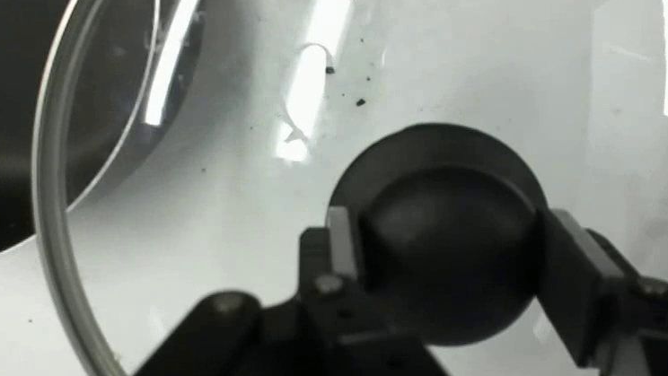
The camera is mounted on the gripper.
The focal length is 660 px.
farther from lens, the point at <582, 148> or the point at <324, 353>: The point at <582, 148>.
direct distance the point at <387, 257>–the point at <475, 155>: 0.035 m.
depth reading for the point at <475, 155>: 0.165 m.
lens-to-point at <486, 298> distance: 0.156 m.
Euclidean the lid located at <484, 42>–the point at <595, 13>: 0.055 m.
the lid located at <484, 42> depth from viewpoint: 0.338 m.
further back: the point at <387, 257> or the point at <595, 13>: The point at <595, 13>.
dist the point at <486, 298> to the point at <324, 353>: 0.059 m.
